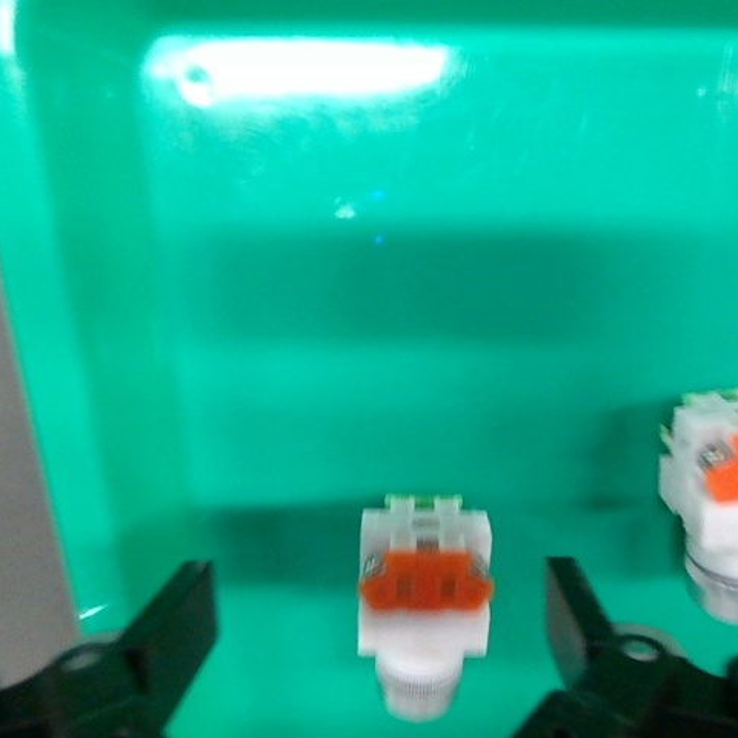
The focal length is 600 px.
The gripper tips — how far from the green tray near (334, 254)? Around 0.096 m
